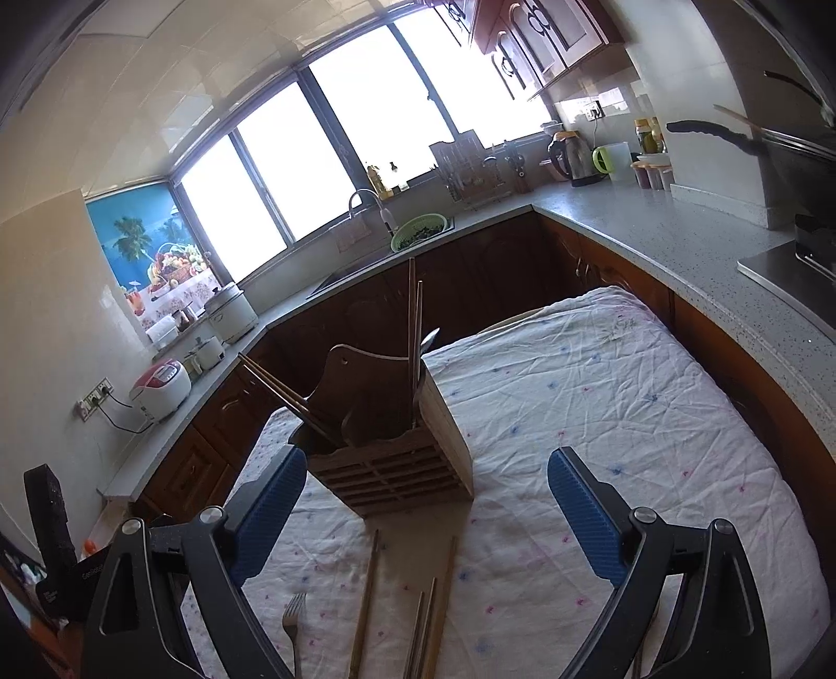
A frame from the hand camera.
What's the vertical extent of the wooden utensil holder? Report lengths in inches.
Its top is 4.7 inches up.

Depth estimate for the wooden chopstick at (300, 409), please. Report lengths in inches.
The wooden chopstick at (300, 409) sits about 12.8 inches away.

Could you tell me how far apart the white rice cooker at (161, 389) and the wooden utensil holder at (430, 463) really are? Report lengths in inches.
It comes to 51.8 inches.

